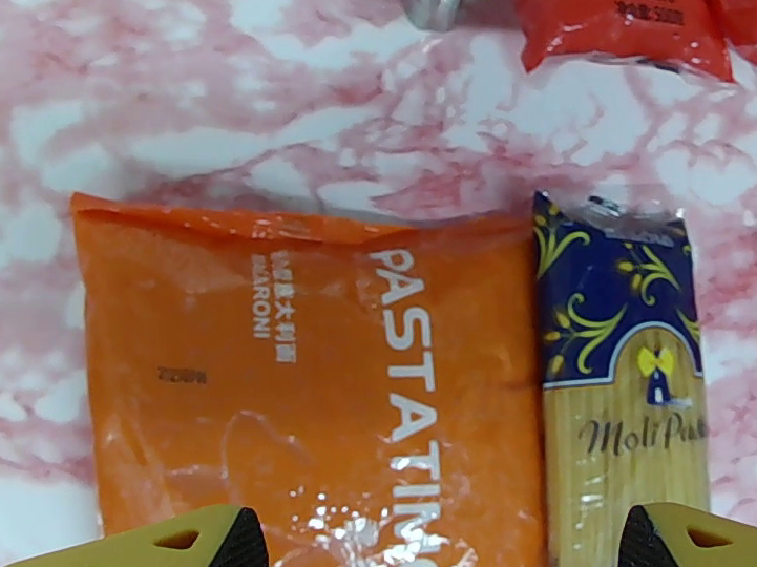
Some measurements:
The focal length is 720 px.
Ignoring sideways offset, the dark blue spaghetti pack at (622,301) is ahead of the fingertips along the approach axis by 14.2 cm.
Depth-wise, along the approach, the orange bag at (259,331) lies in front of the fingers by 11.3 cm.
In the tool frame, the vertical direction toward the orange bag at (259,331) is down.
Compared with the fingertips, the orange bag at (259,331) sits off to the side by 4.6 cm to the left.
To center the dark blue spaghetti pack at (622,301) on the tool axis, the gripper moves 7.8 cm to the right and 6.8 cm down.
